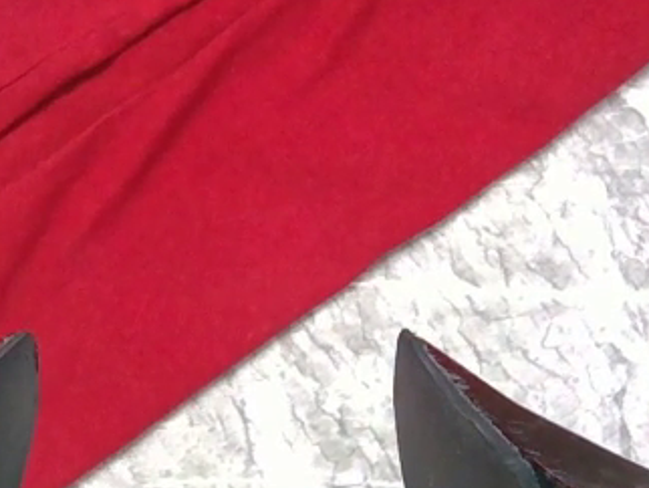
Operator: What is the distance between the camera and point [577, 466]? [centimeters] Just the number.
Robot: 8.8
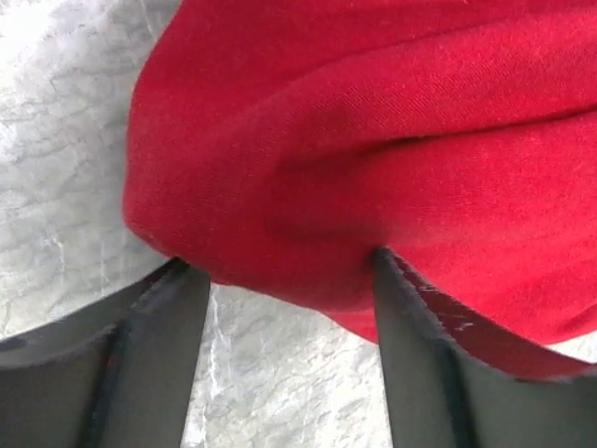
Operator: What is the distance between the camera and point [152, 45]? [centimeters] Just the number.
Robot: 15.3
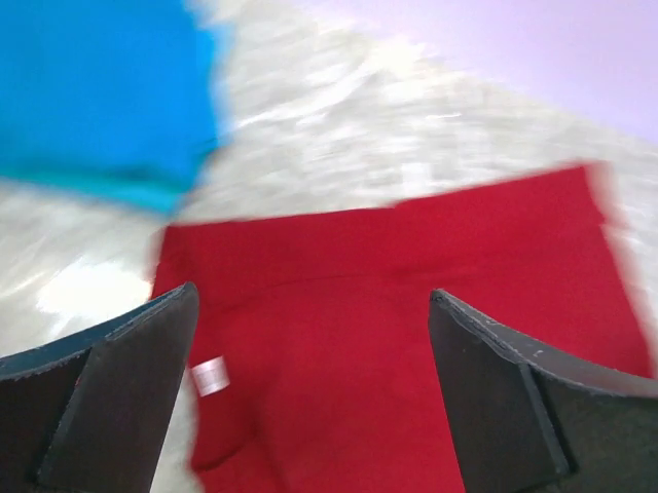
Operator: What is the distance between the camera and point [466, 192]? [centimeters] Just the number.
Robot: 50.3
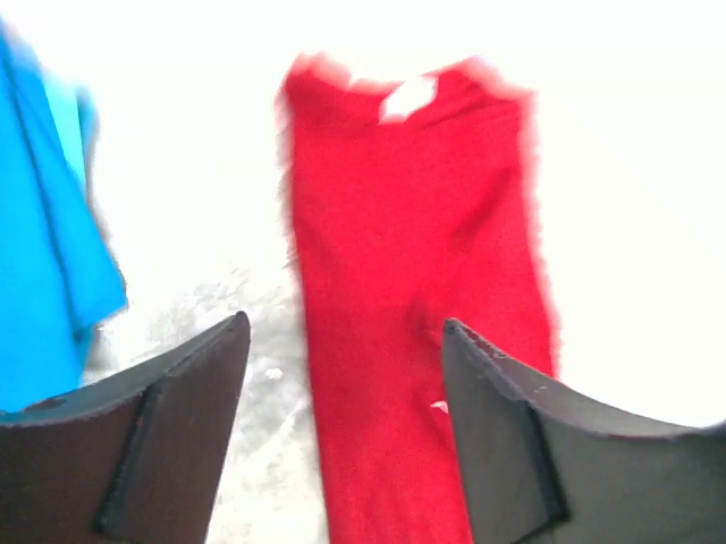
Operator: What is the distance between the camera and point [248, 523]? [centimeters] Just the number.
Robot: 30.0
